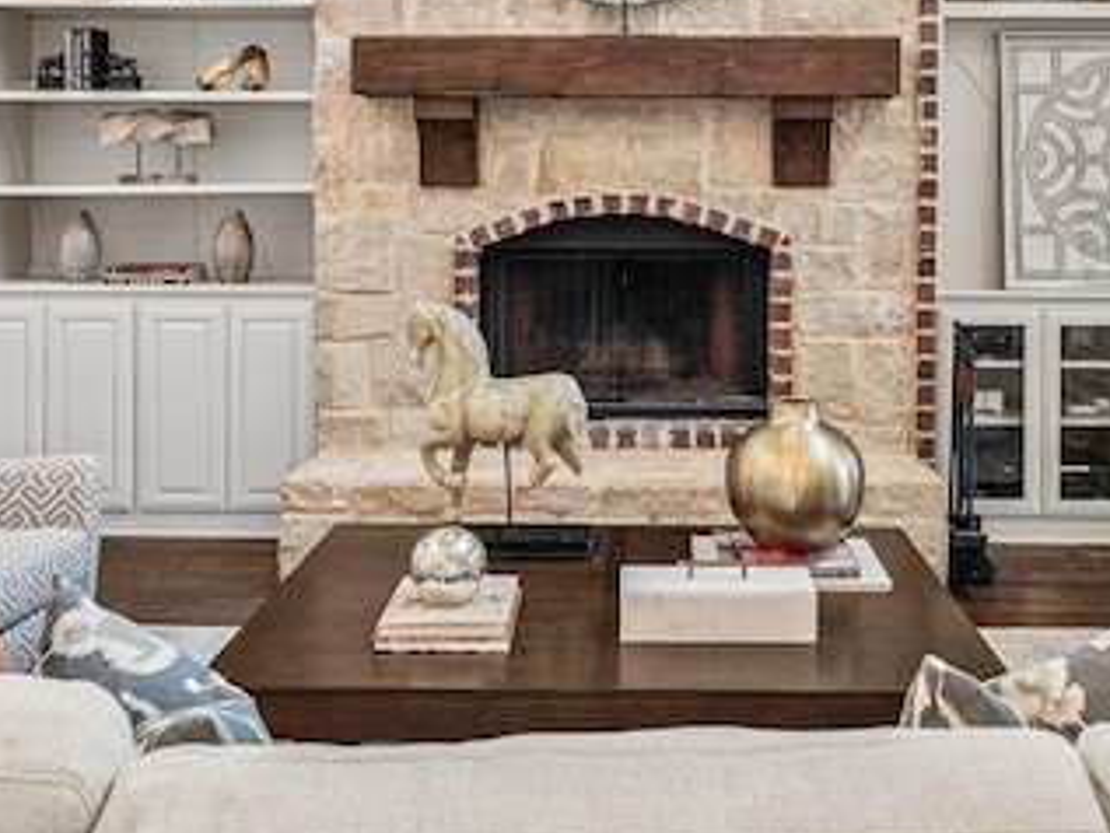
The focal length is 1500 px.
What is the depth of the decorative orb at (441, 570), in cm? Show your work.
Endpoints: (446, 522), (446, 608)
Actual size ≈ 14.0 cm
Size in pixels = 608 − 522 = 86 px
Distance from the camera = focal length × actual size ÷ size in pixels = 1500 × 14.0 ÷ 86 = 244.2 cm
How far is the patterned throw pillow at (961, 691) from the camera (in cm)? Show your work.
Endpoints: (898, 722), (1027, 720)
Actual size ≈ 10.2 cm
Size in pixels = √((1027 − 898)² + (722 − 720)²) = 129 px
Distance from the camera = focal length × actual size ÷ size in pixels = 1500 × 10.2 ÷ 129 = 118.6 cm
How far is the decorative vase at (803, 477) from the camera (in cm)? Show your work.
Endpoints: (794, 398), (795, 555)
Actual size ≈ 28.5 cm
Size in pixels = √((795 − 794)² + (555 − 398)²) = 157 px
Distance from the camera = focal length × actual size ÷ size in pixels = 1500 × 28.5 ÷ 157 = 272.3 cm
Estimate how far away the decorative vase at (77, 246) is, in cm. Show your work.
Endpoints: (81, 209), (81, 283)
Actual size ≈ 25.5 cm
Size in pixels = 283 − 209 = 74 px
Distance from the camera = focal length × actual size ÷ size in pixels = 1500 × 25.5 ÷ 74 = 516.9 cm
